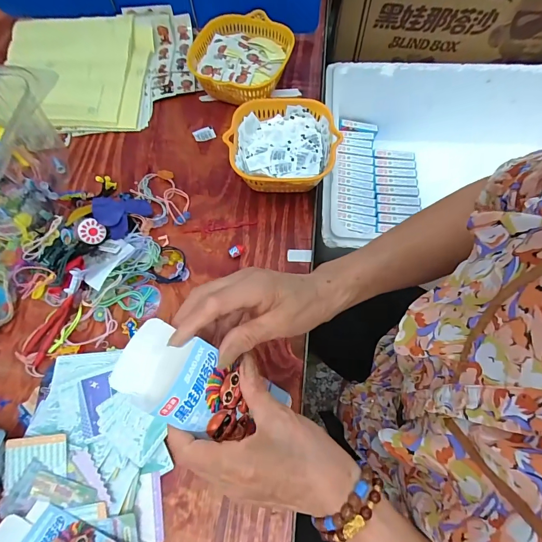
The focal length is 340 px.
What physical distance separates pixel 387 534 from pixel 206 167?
46.5 cm

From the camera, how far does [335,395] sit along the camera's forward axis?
3.196ft

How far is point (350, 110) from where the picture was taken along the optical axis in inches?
30.38

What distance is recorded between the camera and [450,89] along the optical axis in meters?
0.705

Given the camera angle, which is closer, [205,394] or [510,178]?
[205,394]

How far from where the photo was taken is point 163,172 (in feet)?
1.622

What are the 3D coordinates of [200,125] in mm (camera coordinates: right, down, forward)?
(-112, -231, 541)

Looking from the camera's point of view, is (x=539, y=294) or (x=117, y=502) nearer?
(x=539, y=294)

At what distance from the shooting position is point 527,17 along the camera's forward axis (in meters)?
0.621

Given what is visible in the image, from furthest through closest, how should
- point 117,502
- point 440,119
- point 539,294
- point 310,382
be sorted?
point 310,382
point 440,119
point 117,502
point 539,294

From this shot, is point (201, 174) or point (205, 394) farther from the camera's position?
point (201, 174)

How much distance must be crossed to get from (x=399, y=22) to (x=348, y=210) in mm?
364

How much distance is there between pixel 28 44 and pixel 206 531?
2.458 ft

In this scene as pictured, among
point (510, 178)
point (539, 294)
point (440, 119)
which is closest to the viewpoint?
point (539, 294)

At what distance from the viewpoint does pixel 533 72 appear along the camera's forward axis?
66.5cm

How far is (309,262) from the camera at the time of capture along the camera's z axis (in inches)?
17.46

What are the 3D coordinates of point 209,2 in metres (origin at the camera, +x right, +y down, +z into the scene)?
(-0.133, -0.586, 0.744)

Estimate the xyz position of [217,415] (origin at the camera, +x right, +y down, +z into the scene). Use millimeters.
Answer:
(-41, 112, 264)

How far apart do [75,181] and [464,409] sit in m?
0.540

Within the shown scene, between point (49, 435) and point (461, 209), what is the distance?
0.472 meters

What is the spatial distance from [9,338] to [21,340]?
15mm

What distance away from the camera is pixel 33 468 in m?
0.345

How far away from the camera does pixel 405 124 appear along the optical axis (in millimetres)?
799
